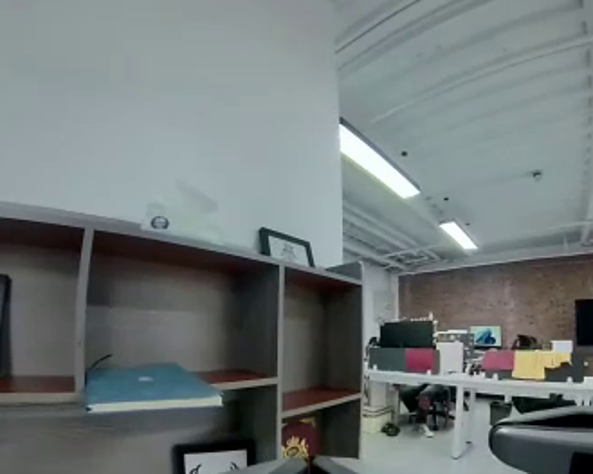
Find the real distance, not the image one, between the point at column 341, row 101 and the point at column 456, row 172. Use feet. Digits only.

5.0

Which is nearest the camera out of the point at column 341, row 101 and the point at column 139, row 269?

point at column 139, row 269

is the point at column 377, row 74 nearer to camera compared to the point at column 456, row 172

yep

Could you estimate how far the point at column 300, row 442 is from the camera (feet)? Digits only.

1.6

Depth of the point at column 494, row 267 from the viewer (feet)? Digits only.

13.7

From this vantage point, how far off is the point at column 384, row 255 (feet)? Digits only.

15.9

